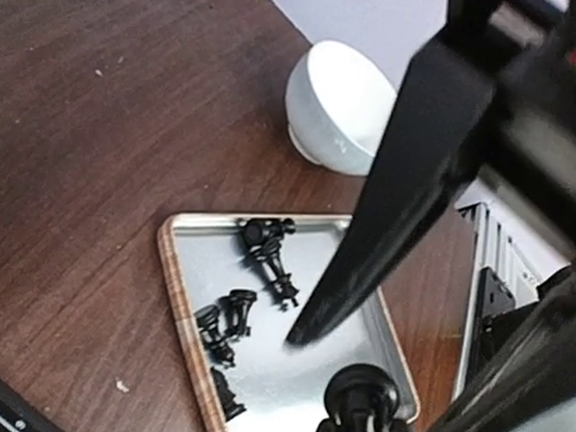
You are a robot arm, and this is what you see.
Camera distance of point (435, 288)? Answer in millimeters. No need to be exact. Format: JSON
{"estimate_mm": 439}

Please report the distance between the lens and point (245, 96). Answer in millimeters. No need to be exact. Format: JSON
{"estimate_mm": 379}

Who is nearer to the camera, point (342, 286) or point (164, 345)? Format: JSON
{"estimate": "point (342, 286)"}

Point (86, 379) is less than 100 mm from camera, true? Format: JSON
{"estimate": false}

